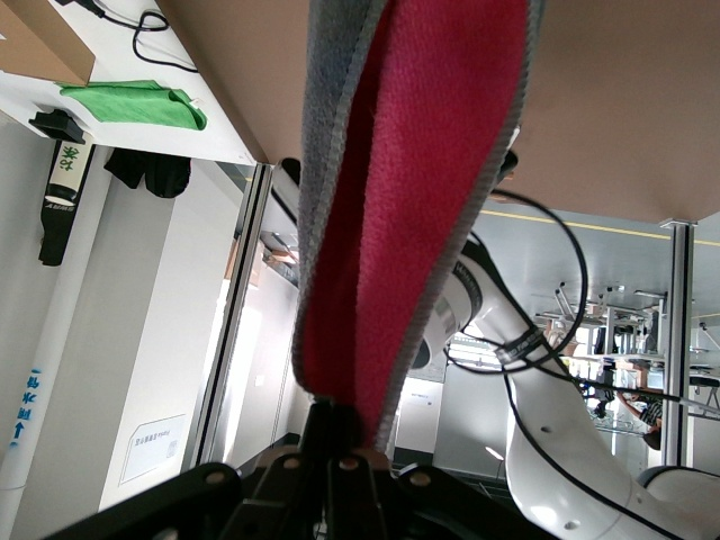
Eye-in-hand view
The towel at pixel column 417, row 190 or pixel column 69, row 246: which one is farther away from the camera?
pixel column 69, row 246
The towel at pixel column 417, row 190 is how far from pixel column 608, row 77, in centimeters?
69.1 cm
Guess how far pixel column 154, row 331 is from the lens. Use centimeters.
246.4 cm
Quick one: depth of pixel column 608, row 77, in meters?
0.665 m
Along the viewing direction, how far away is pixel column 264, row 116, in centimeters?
96.5 cm
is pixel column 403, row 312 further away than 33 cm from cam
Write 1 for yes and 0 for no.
0
